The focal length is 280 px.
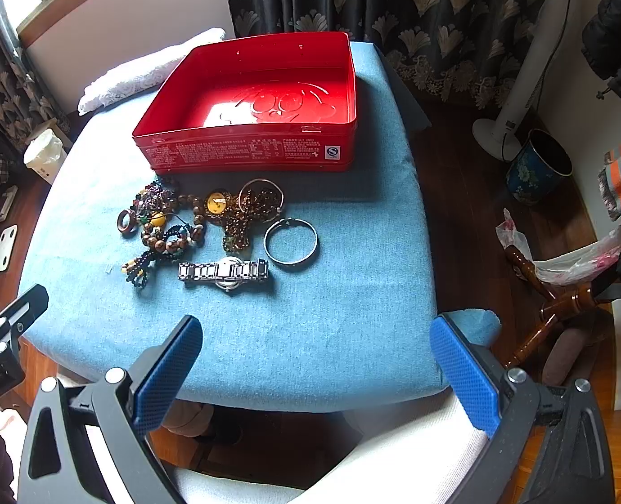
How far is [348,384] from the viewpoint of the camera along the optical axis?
0.200 meters

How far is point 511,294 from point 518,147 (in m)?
0.663

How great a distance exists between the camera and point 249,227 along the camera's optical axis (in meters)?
0.262

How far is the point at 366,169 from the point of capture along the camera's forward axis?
28.4 centimetres

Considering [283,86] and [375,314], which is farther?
[283,86]

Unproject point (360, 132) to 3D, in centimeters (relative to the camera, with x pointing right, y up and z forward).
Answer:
(6.0, 14.3, 30.7)

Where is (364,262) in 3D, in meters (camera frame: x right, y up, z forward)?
(0.048, -0.009, 0.243)

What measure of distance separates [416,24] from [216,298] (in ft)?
3.697

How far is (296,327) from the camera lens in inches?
8.74

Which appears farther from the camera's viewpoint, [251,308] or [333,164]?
[333,164]

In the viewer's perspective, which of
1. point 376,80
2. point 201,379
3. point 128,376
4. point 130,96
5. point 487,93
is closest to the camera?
point 128,376

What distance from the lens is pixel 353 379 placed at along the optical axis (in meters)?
0.201

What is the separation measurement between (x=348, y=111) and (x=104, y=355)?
0.406 meters

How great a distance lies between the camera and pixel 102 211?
0.935 feet

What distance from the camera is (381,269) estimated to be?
238mm

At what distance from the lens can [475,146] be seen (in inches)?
38.01

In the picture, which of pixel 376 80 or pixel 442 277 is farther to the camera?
pixel 442 277

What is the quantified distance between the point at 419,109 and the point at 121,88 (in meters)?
0.654

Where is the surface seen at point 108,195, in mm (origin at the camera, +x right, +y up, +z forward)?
(-275, 74, 295)

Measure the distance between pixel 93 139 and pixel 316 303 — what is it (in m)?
0.484

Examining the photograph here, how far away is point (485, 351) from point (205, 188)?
0.292 metres

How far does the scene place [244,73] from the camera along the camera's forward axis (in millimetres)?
378

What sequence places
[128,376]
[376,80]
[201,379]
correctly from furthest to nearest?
1. [376,80]
2. [201,379]
3. [128,376]
